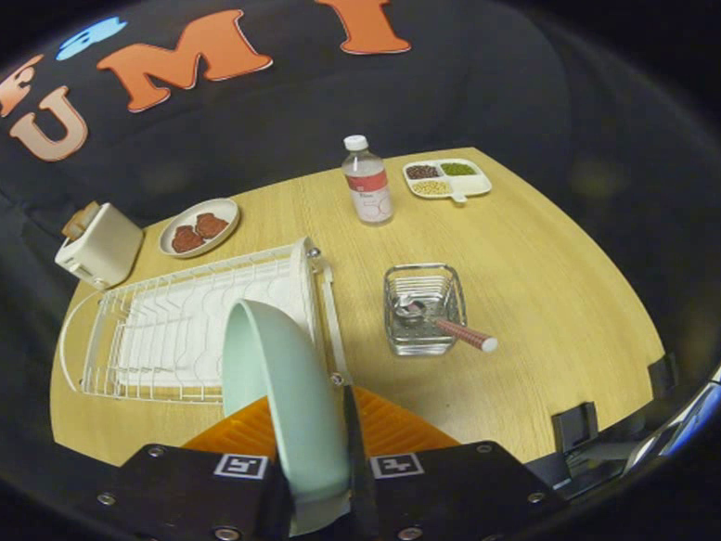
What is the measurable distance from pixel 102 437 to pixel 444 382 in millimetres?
559

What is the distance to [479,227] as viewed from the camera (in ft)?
1.666

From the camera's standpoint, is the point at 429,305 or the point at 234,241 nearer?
the point at 429,305

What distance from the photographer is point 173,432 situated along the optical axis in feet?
1.104

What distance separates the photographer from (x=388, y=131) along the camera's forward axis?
0.676 m

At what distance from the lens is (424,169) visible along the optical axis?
60.5 centimetres

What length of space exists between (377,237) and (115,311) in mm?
537

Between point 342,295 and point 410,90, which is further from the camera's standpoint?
point 410,90

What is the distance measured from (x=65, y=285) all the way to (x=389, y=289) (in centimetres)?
108.5

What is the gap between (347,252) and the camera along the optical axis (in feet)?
1.671

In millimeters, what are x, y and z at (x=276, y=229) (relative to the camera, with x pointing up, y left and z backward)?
(78, 152, -572)

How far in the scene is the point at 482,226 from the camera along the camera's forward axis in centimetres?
50.8

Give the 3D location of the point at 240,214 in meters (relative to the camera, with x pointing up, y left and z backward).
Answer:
(0.123, 0.244, -0.623)

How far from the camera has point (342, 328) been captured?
422 mm

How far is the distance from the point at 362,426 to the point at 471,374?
0.296 metres

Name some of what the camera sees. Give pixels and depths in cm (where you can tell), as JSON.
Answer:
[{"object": "white dish rack", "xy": [156, 329], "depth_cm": 45.5}, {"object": "bench", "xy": [545, 312], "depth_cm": 39.1}, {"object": "wire basket", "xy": [422, 312]}]

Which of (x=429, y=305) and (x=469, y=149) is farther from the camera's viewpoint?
(x=469, y=149)

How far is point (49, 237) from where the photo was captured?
0.620 m
